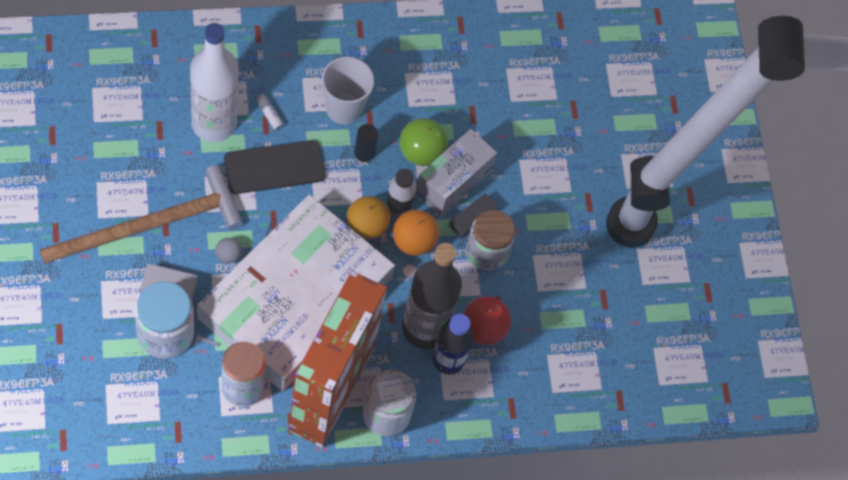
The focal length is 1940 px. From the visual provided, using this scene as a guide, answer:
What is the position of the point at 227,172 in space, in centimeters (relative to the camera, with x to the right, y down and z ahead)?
(-32.5, -11.2, 321.0)

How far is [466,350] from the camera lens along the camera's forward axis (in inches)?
119.28

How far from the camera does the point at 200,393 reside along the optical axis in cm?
305.6

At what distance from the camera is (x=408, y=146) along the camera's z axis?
3207mm

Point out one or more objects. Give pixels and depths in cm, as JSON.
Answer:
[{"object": "block", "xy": [471, 215], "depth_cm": 320.8}, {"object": "cylinder", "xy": [366, 143], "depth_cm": 318.9}]

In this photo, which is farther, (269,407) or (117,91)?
(117,91)

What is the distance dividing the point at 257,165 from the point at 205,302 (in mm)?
284

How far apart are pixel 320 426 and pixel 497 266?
0.43 metres

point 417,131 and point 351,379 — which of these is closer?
point 351,379

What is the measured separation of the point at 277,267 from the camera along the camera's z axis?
3.10 meters

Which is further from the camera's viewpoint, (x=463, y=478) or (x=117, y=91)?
(x=463, y=478)

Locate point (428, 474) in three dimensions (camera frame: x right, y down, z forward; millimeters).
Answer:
(9, 468, 3872)

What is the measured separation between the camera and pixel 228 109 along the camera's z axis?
315.3 centimetres

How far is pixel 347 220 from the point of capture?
10.388ft

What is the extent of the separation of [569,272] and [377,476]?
84.3cm

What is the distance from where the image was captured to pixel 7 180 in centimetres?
317.3

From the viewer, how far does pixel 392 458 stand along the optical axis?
304.5cm

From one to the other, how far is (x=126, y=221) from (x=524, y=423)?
721 millimetres
